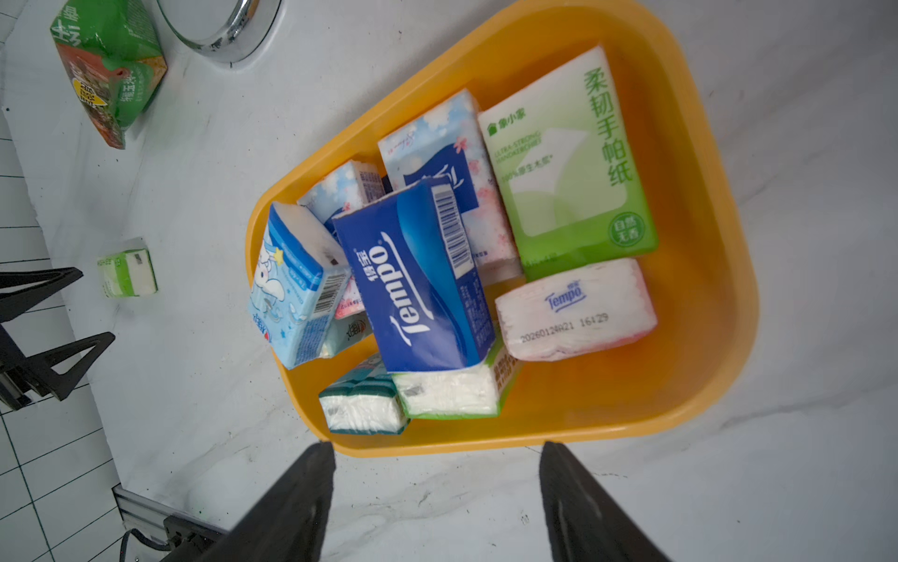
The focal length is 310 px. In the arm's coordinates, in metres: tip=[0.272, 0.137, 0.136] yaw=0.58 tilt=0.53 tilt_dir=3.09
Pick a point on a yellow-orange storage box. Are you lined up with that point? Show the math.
Yellow-orange storage box: pixel (705, 195)
Where the gripper would land: (487, 386)
Gap right in the picture ≈ 0.072 m
Gap up in the picture ≈ 0.076 m
Picture right, in the arm's axes = (cos(yaw), sin(yaw)) = (cos(0.58), sin(0.58)) = (0.836, 0.548)
Picture up, in the arm's axes = (-sin(yaw), cos(yaw)) = (-0.548, 0.836)
Move = gap right · picture right + gap up · picture up = 0.072 · (0.836, 0.548) + 0.076 · (-0.548, 0.836) = (0.019, 0.103) m
New position = tip + move = (0.272, 0.137) + (0.019, 0.103) = (0.291, 0.240) m
Distance to move = √(0.019² + 0.103²) = 0.105 m
Lined up (within 0.02 m)? 0.105 ≥ 0.02, so no
